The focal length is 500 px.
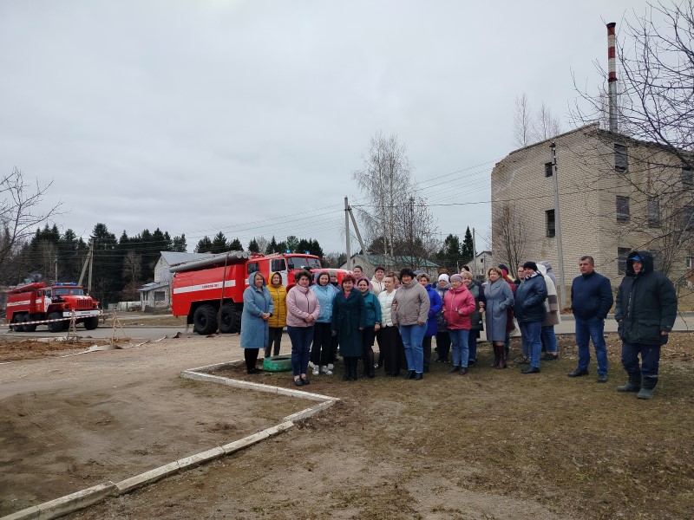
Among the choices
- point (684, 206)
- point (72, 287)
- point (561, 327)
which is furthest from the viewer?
point (72, 287)

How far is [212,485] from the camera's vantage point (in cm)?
387

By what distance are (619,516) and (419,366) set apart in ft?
14.1

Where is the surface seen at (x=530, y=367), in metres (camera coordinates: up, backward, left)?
(-1.67, -7.70, -2.85)

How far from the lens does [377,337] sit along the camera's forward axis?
27.2ft

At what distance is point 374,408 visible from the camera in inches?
235

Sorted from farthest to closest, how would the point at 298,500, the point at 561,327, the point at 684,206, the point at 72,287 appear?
the point at 72,287
the point at 561,327
the point at 684,206
the point at 298,500

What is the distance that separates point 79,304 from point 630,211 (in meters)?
25.2

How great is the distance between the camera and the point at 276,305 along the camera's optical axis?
28.1 feet

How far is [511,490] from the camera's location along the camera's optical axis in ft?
12.0

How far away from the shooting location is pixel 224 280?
16.3 metres

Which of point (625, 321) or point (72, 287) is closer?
point (625, 321)

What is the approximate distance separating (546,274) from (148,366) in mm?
7655

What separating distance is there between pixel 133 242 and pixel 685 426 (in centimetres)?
8115

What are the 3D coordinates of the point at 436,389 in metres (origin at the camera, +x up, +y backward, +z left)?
(-1.79, -6.82, -1.24)

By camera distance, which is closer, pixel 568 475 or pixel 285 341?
pixel 568 475

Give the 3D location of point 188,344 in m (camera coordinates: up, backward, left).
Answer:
(-2.39, -14.02, 4.48)

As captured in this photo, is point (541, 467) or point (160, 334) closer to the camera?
point (541, 467)

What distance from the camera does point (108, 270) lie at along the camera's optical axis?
233ft

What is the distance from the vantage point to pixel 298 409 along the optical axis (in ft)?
19.7

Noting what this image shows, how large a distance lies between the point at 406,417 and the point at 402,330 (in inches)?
83.5

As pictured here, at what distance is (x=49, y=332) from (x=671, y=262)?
86.7 feet

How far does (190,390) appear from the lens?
7.14 m
